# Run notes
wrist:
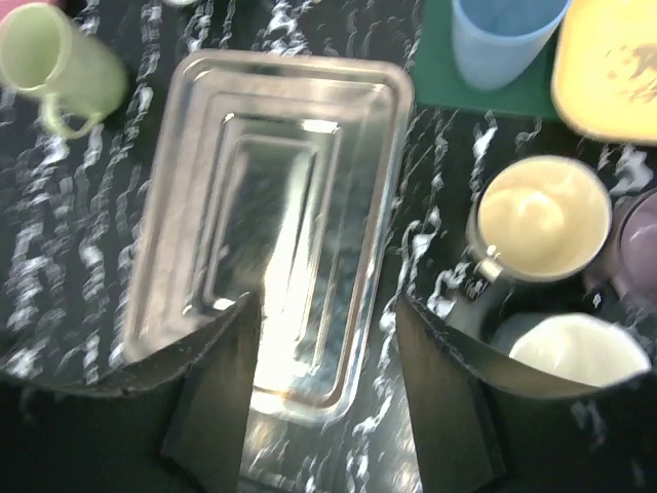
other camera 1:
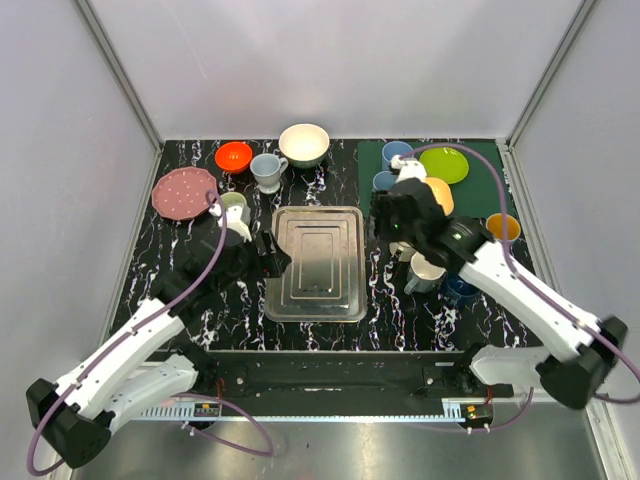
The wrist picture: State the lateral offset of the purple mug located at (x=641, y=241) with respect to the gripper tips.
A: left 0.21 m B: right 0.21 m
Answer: B
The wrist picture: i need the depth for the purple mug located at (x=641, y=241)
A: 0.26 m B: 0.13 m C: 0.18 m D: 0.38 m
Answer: A
